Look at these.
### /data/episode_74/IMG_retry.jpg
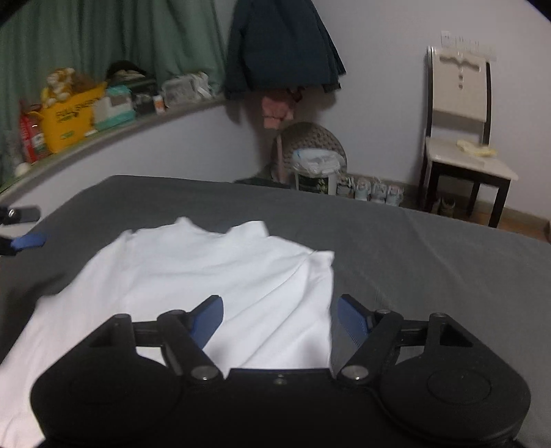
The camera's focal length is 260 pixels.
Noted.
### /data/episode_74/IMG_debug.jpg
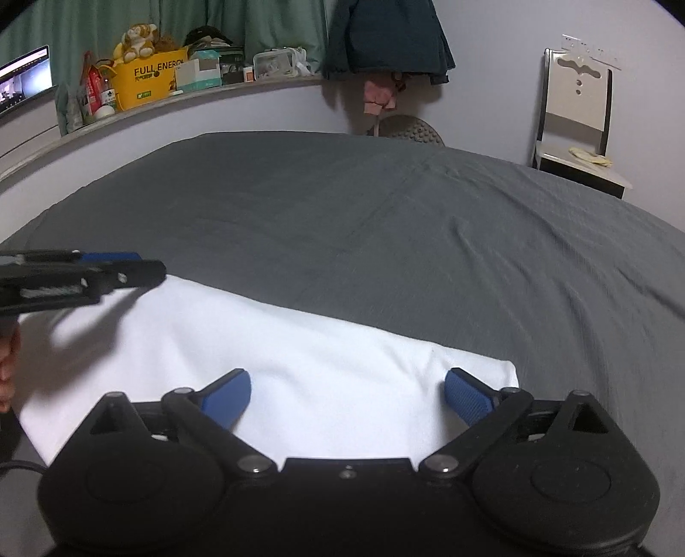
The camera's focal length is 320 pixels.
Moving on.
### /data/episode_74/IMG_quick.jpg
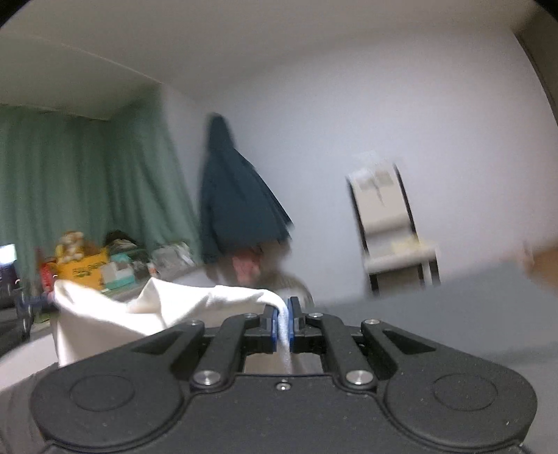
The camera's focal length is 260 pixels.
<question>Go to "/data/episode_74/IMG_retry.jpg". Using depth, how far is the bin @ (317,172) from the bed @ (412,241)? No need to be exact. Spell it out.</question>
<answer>Four feet</answer>
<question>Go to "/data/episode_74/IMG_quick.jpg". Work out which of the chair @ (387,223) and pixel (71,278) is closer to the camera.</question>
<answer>Pixel (71,278)</answer>
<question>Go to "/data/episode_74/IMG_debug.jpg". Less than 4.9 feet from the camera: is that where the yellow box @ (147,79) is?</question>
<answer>Yep</answer>
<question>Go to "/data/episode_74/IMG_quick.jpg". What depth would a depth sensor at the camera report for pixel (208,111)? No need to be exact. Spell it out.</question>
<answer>Six feet</answer>
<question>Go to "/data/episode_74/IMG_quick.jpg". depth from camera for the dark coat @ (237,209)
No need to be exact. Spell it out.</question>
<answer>Five feet</answer>
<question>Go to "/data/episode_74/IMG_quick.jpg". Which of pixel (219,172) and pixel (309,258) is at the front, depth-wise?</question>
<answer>Pixel (219,172)</answer>
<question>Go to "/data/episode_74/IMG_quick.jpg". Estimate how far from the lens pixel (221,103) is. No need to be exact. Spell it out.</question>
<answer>Six feet</answer>
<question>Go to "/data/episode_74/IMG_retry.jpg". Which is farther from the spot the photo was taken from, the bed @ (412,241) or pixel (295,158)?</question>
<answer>Pixel (295,158)</answer>
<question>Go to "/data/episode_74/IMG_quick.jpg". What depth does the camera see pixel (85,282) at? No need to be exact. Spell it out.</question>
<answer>Four feet</answer>
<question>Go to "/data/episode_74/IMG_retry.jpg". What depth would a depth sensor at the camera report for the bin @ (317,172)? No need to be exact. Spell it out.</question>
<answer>Four feet</answer>
